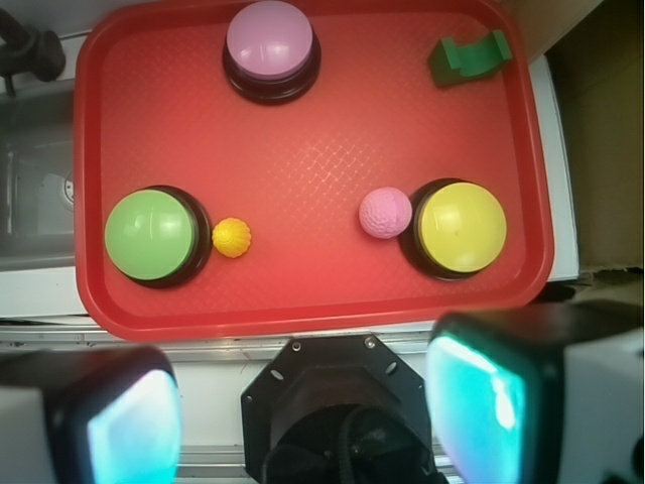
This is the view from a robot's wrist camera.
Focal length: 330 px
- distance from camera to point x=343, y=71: 30.2 cm
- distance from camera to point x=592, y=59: 26.0 cm
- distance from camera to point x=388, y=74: 30.2 cm
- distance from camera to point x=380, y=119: 30.1 cm
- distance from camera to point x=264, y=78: 27.2 cm
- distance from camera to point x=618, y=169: 25.5 cm
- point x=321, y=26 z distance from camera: 30.3 cm
